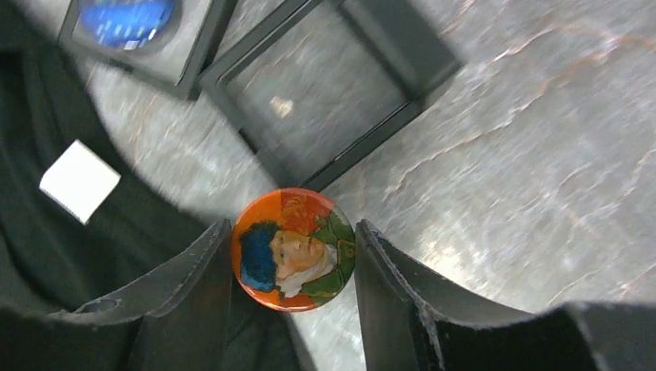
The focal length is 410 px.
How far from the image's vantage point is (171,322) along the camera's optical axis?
7.1 cm

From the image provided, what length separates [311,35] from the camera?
0.171 meters

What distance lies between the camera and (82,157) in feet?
0.569

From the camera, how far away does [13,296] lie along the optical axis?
192mm

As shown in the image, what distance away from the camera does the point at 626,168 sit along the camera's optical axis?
0.162m

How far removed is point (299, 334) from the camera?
0.179m

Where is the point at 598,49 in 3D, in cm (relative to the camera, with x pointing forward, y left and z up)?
(16.1, -10.2, 5.1)

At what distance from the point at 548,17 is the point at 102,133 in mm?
195

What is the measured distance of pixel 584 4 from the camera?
16.1cm

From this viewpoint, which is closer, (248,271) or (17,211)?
(248,271)

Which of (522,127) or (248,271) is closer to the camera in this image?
(248,271)

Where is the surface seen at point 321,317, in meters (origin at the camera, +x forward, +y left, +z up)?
(0.178, 0.003, -0.057)

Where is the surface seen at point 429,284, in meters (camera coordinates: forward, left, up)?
(0.089, -0.021, -0.021)

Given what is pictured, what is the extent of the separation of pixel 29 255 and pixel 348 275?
6.35 inches

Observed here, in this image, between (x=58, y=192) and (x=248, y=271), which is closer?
(x=248, y=271)

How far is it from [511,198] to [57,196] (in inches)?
7.62

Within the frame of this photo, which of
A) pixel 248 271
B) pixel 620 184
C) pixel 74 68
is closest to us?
pixel 248 271

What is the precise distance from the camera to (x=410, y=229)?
17.2 centimetres

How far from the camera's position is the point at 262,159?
173mm

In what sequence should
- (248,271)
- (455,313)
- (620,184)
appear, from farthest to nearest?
1. (620,184)
2. (248,271)
3. (455,313)

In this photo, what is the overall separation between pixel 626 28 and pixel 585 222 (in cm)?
7.4

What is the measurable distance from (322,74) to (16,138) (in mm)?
145

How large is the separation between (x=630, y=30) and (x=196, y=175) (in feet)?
0.593
